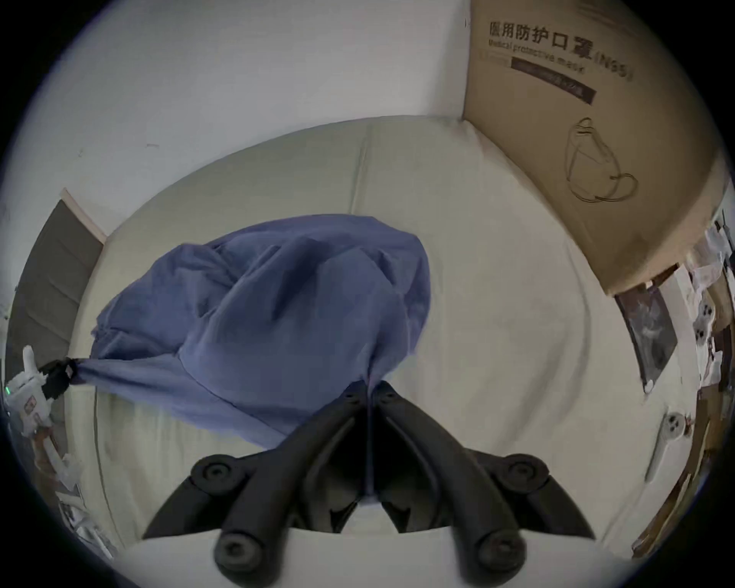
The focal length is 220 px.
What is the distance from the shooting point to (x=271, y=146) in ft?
1.34

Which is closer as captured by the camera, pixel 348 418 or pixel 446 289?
pixel 348 418

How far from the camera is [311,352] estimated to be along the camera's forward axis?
175 mm

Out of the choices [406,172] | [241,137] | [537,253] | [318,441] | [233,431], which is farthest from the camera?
[241,137]

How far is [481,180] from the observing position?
0.924ft

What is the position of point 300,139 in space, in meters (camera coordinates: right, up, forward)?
(-0.156, 0.360, 0.406)

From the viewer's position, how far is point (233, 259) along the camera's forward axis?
239mm

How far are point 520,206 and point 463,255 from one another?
0.508 feet

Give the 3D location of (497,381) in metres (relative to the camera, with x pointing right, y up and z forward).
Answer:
(0.112, -0.075, 0.157)

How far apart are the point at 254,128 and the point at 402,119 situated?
1.287 ft

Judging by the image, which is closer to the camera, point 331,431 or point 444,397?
point 331,431

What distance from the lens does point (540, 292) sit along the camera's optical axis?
0.622ft

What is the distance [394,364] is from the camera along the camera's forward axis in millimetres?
160

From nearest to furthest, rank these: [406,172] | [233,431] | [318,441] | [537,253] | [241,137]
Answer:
[318,441], [233,431], [537,253], [406,172], [241,137]

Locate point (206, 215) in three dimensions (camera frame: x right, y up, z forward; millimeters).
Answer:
(-291, 143, 307)

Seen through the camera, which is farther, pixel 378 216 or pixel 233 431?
pixel 378 216

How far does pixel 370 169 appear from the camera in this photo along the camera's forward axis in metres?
0.31

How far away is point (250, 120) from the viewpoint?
39.9 centimetres

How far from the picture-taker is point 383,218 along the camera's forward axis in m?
0.25

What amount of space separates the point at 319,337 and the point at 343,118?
1.883ft

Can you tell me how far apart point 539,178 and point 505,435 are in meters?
0.41

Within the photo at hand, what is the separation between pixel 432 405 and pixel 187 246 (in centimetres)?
36.3

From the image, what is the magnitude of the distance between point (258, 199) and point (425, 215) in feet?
0.84
